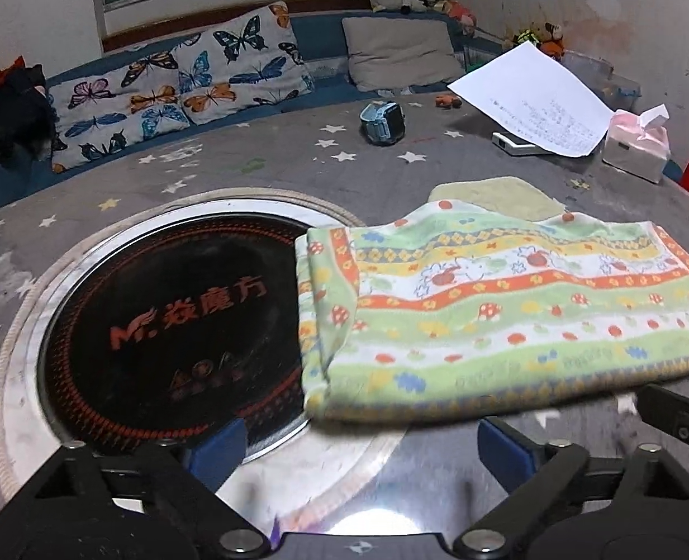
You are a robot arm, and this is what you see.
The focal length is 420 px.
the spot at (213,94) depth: 161.0cm.
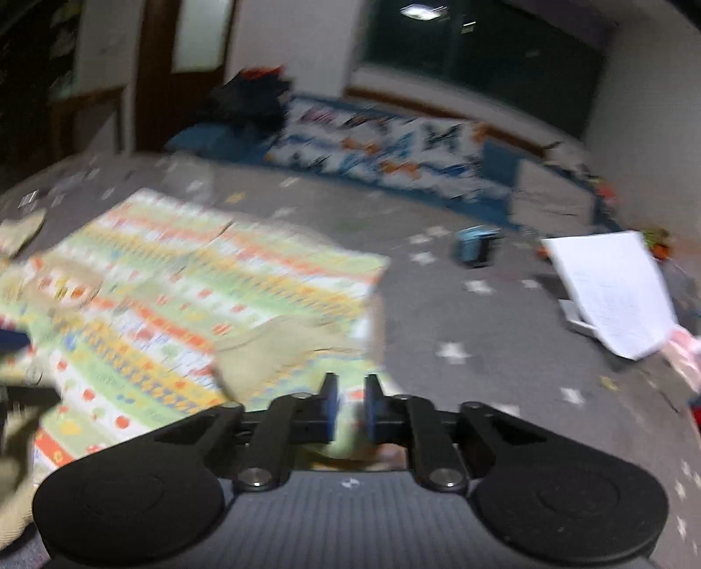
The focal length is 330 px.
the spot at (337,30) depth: 146.9cm.
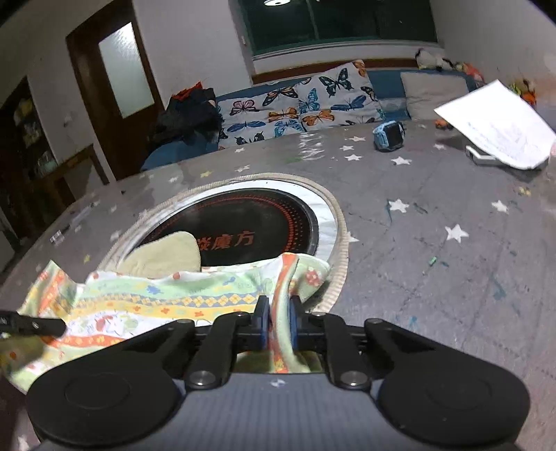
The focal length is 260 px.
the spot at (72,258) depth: 33.3cm.
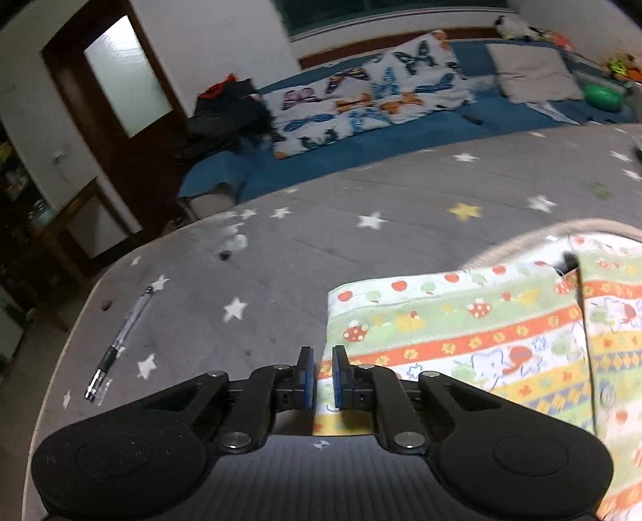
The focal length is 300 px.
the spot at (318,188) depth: 33.9cm.
